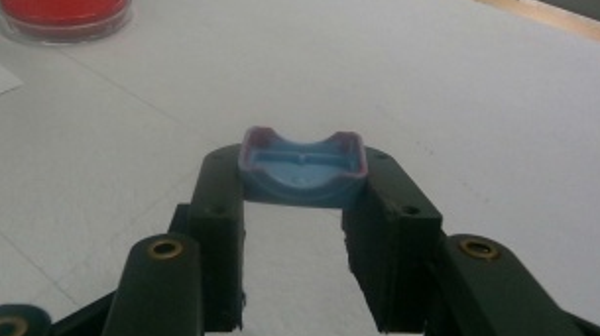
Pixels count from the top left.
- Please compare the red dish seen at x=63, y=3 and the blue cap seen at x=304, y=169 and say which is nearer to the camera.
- the blue cap
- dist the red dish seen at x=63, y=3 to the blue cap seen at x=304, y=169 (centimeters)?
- 24.0 centimeters
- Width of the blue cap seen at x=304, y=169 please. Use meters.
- 0.012 meters
